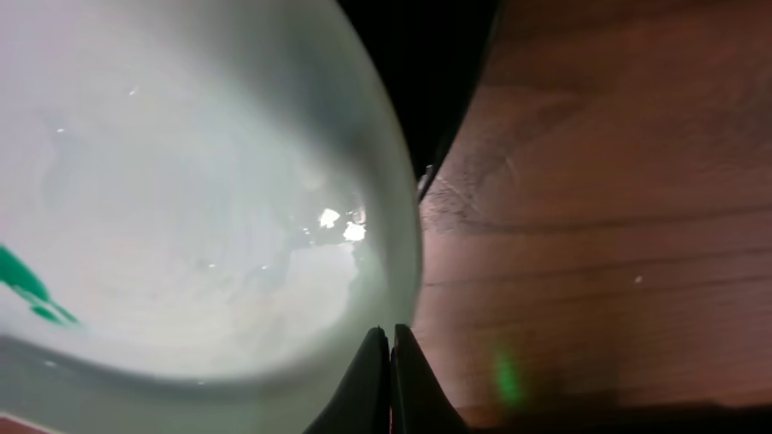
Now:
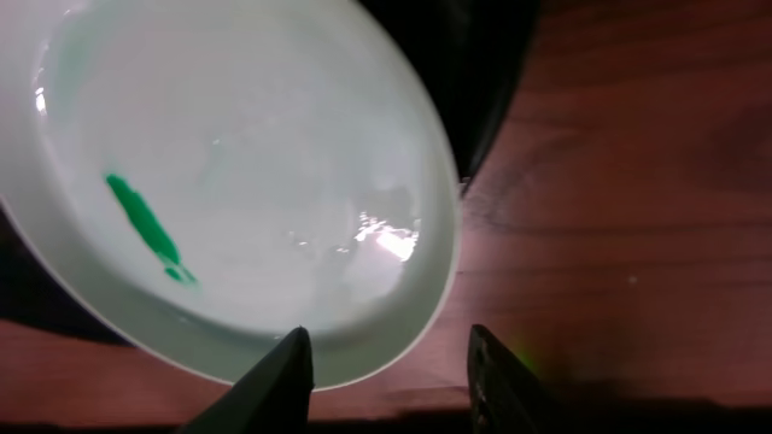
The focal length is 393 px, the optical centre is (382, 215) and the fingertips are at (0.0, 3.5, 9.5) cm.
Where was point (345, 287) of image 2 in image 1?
[276, 315]
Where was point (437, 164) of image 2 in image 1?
[380, 141]
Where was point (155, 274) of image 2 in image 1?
[19, 314]
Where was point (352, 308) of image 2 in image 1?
[288, 341]
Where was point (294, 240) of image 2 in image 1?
[198, 264]
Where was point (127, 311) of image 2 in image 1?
out of view
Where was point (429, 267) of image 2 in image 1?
[383, 281]
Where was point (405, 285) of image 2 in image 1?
[356, 306]
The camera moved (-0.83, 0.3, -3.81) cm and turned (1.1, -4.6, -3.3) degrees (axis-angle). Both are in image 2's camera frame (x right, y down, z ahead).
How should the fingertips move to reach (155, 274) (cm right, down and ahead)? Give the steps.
Same point in image 1: (19, 314)
Lens distortion: small
With the camera's turn undone = (19, 314) rotated by (-1.1, 4.6, 3.3) degrees = (67, 296)
Parallax in x = 67 - 155 = -88 px
Pixels from centre = 67 - 382 = -315 px
Depth = (focal length · move right - pixels from centre · move ahead) / parallax = (393 · (-0.83) - (-315) · (-3.81)) / (-88) = (-326.19 - 1200.15) / (-88) = -1526.34 / (-88) = 17.3 cm
Right of the camera = (x - centre x) · depth / focal length = (155 - 382) · 17.3 / 393 = -10.0 cm
Down from the camera = (y - centre y) · depth / focal length = (274 - 215) · 17.3 / 393 = 2.6 cm
From the fingertips = (right, down, depth) - fingertips = (-10.0, 2.6, 17.3) - (0.0, 3.5, 9.5) = (-10.0, -0.9, 7.8) cm
Between the fingers? no
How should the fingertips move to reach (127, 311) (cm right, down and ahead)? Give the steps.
Same point in image 1: out of view, so can't triangulate
Depth by eye ≈ 17.9 cm
Right of the camera ≈ -11.8 cm
Down from the camera ≈ 4.4 cm
From the fingertips = (right, down, depth) - fingertips = (-11.8, 4.4, 17.9) - (0.0, 3.5, 9.5) = (-11.8, 0.9, 8.4) cm
Between the fingers? no
